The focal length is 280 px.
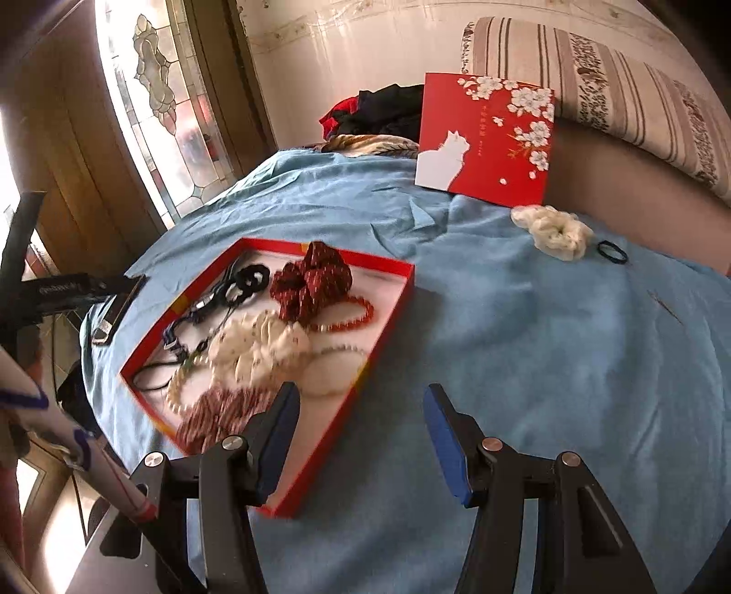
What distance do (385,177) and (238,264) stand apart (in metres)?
0.33

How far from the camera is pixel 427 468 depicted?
6.93 inches

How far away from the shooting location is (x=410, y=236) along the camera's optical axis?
0.37 metres

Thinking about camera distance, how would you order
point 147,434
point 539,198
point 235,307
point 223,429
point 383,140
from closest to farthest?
point 223,429
point 147,434
point 235,307
point 539,198
point 383,140

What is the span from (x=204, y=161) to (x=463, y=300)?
1.06m

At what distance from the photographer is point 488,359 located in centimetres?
22.9

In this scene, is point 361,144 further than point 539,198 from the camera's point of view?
Yes

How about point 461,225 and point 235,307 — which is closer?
point 235,307

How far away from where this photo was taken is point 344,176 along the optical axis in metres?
0.54

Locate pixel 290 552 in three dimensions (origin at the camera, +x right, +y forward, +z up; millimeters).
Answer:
(-50, 140, -167)

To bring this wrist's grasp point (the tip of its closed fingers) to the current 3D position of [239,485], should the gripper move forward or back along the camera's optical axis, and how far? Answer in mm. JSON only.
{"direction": "back", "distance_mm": 72}

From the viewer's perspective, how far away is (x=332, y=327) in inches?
10.53

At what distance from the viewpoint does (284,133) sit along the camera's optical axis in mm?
987

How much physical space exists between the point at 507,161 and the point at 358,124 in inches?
18.83

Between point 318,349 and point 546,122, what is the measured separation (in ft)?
1.57

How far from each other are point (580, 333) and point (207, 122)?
1222 mm

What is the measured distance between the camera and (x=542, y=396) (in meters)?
0.20

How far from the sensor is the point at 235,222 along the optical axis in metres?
0.49

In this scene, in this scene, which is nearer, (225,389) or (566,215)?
(225,389)

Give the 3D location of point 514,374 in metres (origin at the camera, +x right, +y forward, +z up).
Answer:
(0.134, 0.215, -0.052)

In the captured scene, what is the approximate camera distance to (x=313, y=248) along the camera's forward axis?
0.28 metres

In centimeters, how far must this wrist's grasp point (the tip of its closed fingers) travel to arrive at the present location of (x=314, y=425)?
10.0

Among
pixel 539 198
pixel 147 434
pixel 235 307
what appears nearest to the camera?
pixel 147 434

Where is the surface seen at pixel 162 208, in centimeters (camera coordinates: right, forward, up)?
(-71.1, 76.7, 38.2)

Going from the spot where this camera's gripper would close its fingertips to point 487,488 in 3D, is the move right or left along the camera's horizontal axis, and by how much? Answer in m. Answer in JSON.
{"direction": "right", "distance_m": 0.032}

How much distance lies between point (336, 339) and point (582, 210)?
1.699ft

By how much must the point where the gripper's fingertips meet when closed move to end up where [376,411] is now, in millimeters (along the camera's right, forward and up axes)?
(11, 84, -40)
